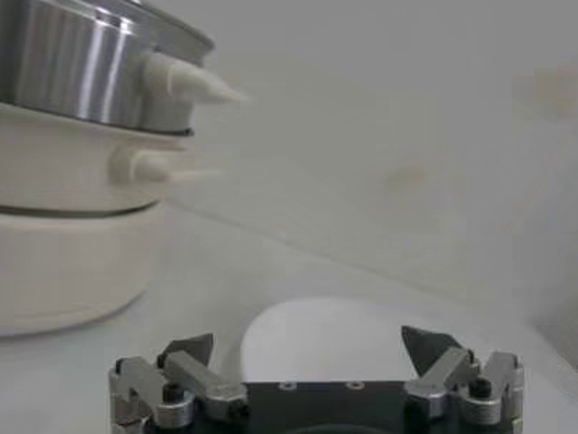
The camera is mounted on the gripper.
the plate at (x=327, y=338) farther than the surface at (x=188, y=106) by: 0.058 m
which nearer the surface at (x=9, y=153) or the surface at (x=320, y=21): the surface at (x=9, y=153)
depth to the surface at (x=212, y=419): 0.145 m
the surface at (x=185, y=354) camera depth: 0.183 m
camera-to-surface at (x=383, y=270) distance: 0.696 m
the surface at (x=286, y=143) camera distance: 0.678 m
